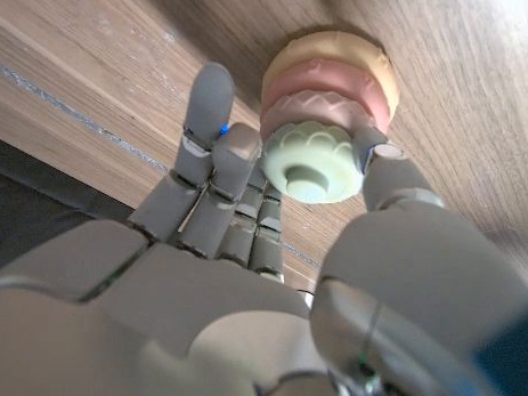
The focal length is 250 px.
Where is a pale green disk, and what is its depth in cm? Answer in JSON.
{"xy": [313, 167], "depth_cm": 13.3}
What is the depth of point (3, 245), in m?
0.42
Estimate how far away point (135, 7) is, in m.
0.17
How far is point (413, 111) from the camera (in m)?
0.18
